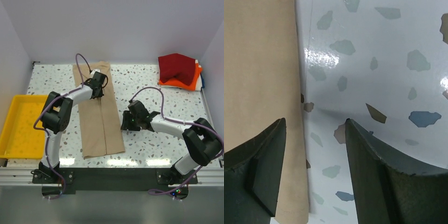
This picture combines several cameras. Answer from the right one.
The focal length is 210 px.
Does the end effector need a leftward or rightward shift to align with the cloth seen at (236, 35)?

left

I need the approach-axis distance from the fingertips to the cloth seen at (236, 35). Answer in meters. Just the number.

0.066

